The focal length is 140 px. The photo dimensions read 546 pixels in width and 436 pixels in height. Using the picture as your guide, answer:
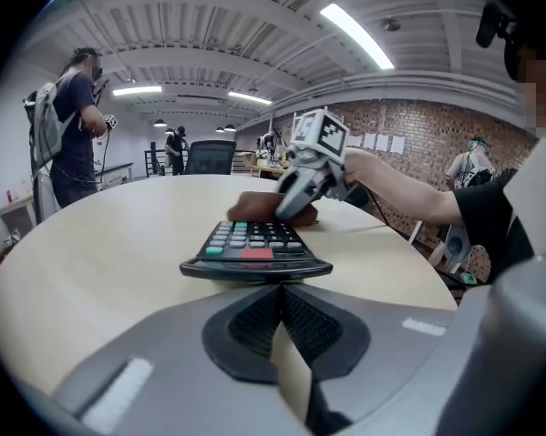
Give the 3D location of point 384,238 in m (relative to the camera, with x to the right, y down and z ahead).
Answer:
(0.243, 0.045, 0.248)

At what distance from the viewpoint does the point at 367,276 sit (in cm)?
15.3

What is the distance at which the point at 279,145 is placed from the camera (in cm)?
185.5

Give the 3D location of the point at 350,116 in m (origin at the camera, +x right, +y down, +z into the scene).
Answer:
(1.650, -2.205, 2.275)

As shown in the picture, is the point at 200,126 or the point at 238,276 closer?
the point at 238,276

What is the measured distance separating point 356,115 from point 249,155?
2.536 m

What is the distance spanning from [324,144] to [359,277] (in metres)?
0.195

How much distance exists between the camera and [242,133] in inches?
207.23

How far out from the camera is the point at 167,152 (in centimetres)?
273.6

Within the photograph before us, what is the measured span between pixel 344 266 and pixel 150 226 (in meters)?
0.336

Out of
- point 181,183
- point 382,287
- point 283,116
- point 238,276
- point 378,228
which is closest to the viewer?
point 238,276

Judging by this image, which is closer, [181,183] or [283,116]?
[181,183]

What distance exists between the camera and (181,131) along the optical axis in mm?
2558

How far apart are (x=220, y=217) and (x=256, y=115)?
622.4 cm

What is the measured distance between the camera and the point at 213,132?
5.080 metres

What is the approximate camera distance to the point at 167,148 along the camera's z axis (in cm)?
267.8

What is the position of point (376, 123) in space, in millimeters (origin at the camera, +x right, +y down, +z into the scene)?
(1966, -1814, 1886)

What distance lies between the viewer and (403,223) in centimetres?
186.6

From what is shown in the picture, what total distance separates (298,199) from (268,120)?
5677 millimetres

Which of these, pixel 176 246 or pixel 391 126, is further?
pixel 391 126

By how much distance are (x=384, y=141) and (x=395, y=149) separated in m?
0.262

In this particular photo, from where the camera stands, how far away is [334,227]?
0.279 meters

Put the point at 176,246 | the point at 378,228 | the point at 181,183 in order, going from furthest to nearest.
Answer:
the point at 181,183 > the point at 378,228 > the point at 176,246
